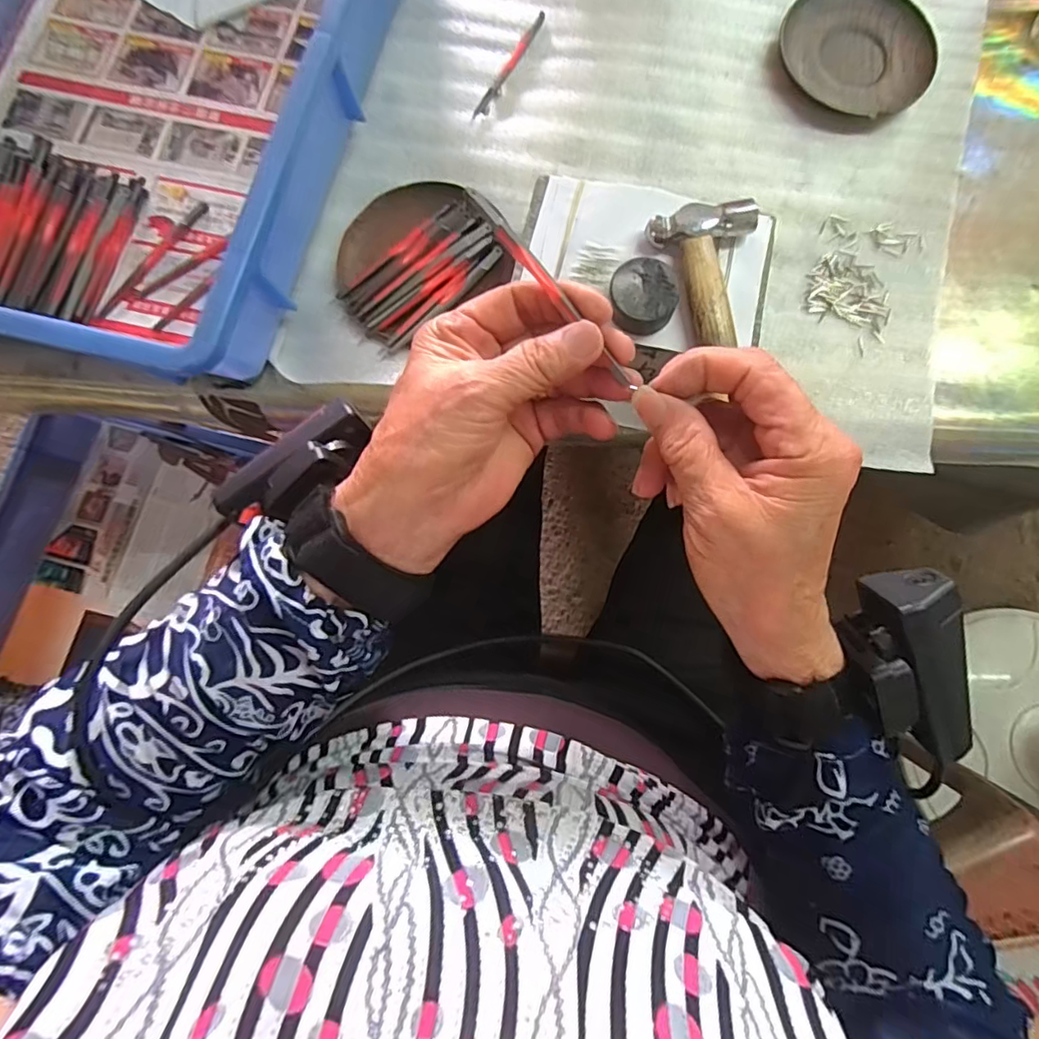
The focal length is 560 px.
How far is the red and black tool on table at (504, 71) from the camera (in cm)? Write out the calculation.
Edge pixels: (544, 10), (476, 119)
Physical size: about 9.5 cm
Size in the image = sqrt((544 - 476)^2 + (119 - 10)^2) = 128 px
Depth = focal length * physical size / size in the image = 560 * 9.5 / 128 = 41.6 cm
